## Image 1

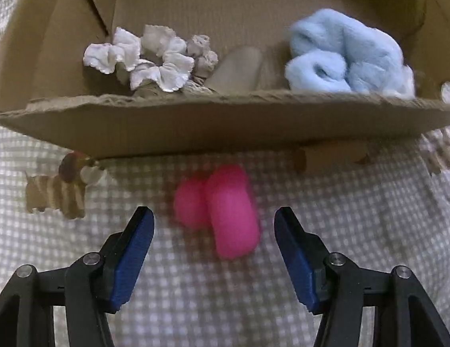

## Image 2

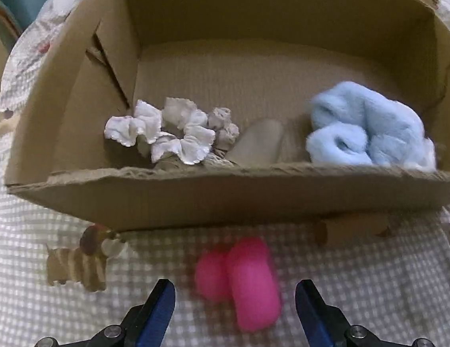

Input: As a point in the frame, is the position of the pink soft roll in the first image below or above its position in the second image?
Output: above
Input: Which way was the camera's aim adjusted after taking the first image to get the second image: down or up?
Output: up
